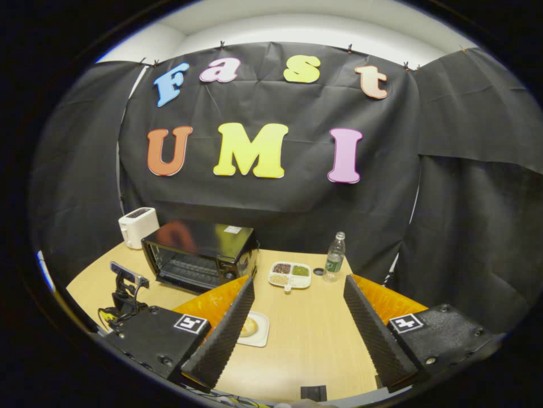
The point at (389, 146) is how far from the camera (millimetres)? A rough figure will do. The camera is 762mm from the point at (389, 146).
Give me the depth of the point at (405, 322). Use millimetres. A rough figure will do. It's roughly 51mm from the lens.
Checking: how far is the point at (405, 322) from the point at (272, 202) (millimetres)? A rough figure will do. My estimate is 845mm.
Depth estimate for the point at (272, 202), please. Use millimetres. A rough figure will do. Around 891mm.
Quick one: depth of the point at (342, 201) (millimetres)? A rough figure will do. Around 854mm.
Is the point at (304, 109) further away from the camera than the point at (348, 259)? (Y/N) N
